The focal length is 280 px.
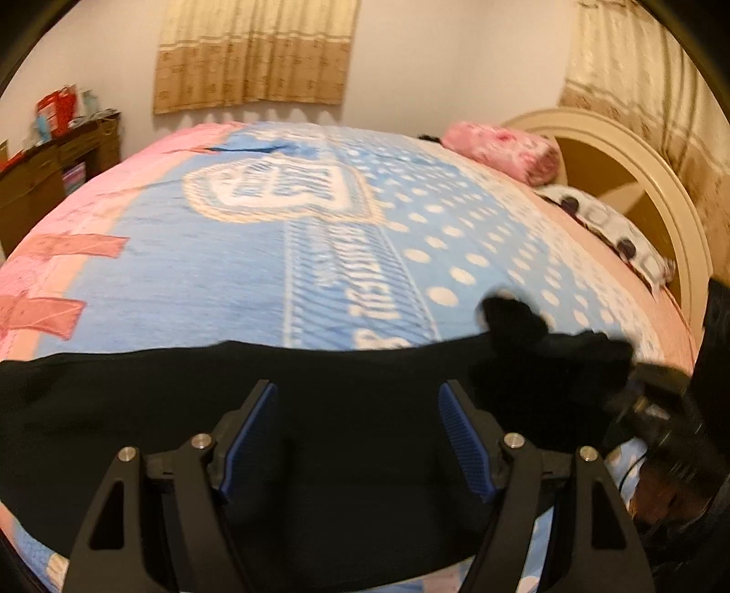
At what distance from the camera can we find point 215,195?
360 millimetres

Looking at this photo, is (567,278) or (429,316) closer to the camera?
(429,316)

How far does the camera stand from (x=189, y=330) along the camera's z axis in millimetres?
189

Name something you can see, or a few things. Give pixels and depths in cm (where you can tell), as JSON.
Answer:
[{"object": "cream headboard", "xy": [648, 164]}, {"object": "blue dotted blanket", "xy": [192, 283], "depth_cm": 22.5}, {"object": "pink pillow", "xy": [502, 151], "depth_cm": 97.7}, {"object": "spotted pillow", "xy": [607, 228]}]

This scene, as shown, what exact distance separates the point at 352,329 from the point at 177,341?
13.9 cm

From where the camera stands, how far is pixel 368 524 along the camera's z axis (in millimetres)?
110

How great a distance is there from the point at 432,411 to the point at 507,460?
96 millimetres

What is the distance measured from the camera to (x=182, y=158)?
463 millimetres

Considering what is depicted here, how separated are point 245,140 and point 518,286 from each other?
800 millimetres

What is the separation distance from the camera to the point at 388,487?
126mm

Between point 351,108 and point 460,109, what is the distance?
0.920 metres

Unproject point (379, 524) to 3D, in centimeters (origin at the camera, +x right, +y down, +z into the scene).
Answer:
(1.1, 10.7, 11.0)

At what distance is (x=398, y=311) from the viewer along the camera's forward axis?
244 mm

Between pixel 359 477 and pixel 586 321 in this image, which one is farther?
pixel 586 321

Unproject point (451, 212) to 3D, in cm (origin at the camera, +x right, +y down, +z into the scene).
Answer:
(16.5, -17.2, 44.1)

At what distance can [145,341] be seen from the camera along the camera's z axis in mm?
171

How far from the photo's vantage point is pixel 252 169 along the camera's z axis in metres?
0.449

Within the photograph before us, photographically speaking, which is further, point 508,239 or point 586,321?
point 508,239
